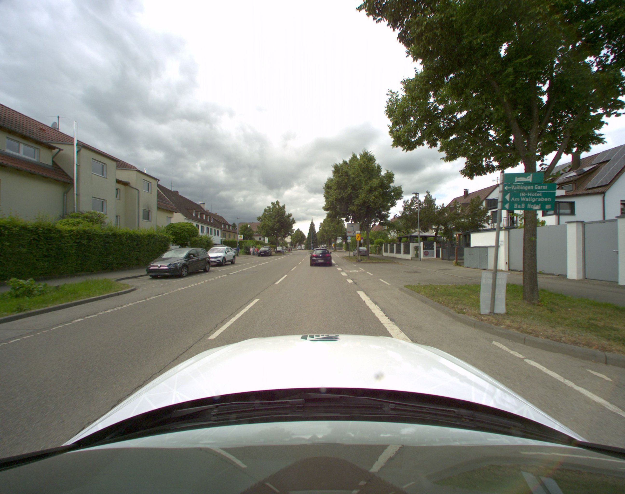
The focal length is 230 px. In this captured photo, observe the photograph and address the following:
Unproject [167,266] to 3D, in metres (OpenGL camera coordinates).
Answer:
(-7.55, -1.04, -11.87)

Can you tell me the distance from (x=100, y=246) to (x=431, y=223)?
2265cm

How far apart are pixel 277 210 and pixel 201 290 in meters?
40.8

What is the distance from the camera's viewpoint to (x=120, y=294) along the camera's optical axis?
781 cm

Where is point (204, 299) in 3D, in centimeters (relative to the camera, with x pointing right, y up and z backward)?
(-325, -154, -678)

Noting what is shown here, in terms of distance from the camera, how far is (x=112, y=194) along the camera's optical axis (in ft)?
61.0

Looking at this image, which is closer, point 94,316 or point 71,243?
point 94,316

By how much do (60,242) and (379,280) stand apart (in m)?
15.0

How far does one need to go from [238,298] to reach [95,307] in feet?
11.6

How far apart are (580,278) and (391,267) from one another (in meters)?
8.82

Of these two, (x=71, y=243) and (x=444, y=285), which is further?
(x=71, y=243)

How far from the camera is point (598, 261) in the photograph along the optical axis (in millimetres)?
8396

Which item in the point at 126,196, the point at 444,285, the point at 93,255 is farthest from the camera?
the point at 126,196

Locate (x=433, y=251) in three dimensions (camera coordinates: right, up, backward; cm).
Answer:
(1038, -53, -2080)

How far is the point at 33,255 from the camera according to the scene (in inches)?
394

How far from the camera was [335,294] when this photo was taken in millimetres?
7387

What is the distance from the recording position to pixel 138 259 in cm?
1636

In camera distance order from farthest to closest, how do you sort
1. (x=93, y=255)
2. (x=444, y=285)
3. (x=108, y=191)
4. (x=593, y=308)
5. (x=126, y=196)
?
(x=126, y=196), (x=108, y=191), (x=93, y=255), (x=444, y=285), (x=593, y=308)

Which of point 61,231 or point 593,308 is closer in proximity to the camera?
point 593,308

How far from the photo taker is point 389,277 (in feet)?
37.6

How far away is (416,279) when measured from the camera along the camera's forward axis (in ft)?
35.0

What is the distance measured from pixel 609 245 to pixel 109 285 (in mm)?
17860

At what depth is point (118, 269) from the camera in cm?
1426
